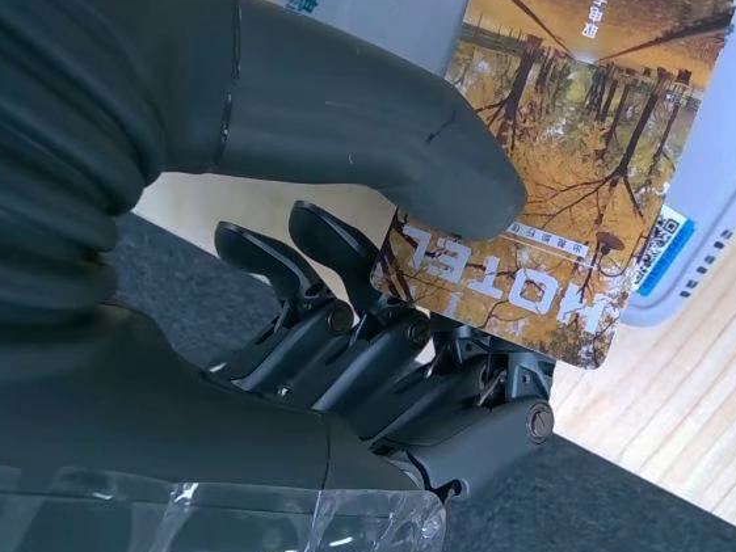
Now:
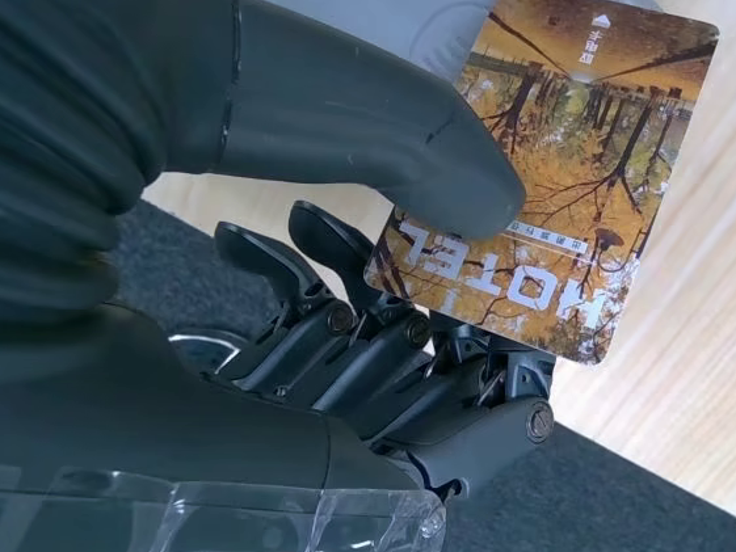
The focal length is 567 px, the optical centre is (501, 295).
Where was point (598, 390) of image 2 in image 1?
[719, 455]
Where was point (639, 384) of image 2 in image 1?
out of view
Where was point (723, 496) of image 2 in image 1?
out of view
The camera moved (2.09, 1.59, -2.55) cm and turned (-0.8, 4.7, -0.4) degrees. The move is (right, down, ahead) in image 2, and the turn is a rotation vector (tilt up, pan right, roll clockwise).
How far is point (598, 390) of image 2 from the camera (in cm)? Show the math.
Match in image 1: (719, 455)
Lens distortion: small
Without the rotation = (719, 455) rotated by (0.8, -4.7, 0.4) degrees = (665, 444)
Disparity in x = 665 − 598 = 67 px
Pixels from centre = 665 − 501 = 164 px
Depth = (focal length × move right − pixels from centre × move ahead) ÷ disparity = (567 × 2.09 − 164 × (-2.55)) ÷ 67 = (1185.03 − (-418.2)) ÷ 67 = 1603.23 ÷ 67 = 23.9 cm
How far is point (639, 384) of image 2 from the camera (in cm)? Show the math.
Match in image 1: out of view, so can't triangulate
Depth by eye ≈ 23.4 cm
